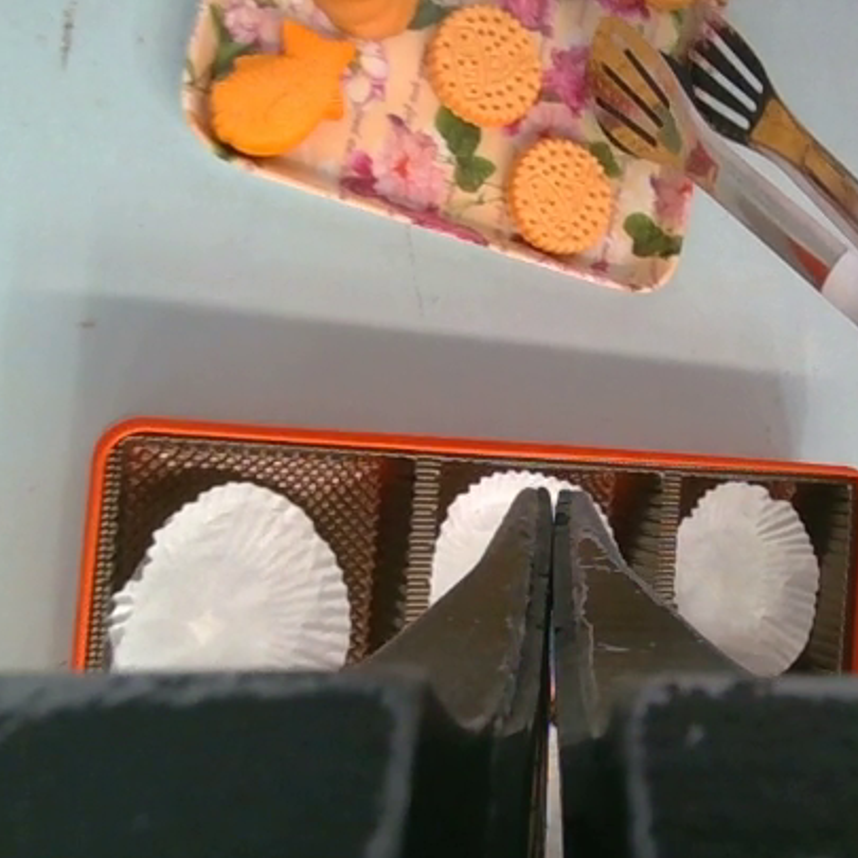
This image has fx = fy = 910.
the orange cookie near [481, 49] distance from lens	37 cm
width of the orange cookie near [481, 49]	5 cm
the flowered tray observed depth	36 cm
